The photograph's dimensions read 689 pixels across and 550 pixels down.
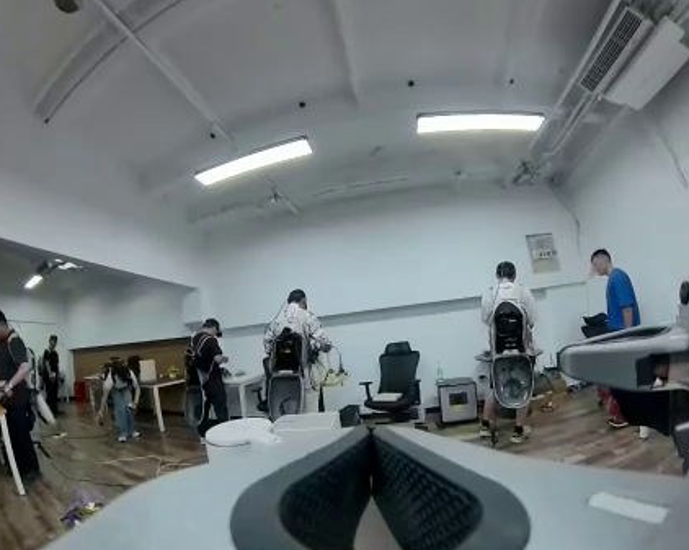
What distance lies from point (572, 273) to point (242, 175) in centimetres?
459.8

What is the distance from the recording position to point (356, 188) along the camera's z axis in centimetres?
325.8

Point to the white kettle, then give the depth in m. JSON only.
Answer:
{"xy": [244, 436], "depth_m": 0.362}

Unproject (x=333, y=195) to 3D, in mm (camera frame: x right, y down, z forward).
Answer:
(-152, -1098, 3355)

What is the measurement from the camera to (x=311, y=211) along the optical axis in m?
3.508

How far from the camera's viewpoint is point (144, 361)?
325.9 centimetres

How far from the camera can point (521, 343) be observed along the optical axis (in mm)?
1588

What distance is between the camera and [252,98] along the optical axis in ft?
6.778

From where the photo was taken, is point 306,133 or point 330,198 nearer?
point 306,133

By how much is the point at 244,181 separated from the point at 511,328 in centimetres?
343.0

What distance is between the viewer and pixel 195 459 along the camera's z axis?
6.412 feet

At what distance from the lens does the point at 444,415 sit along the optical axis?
7.367 ft

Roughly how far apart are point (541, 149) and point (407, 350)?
123.55 inches

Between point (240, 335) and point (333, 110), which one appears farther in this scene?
point (240, 335)

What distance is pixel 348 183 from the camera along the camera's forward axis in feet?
9.994

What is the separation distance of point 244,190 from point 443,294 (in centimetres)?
299.8

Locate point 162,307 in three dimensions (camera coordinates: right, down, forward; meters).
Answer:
(-3.090, 0.466, 3.697)

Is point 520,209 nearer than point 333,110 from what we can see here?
No
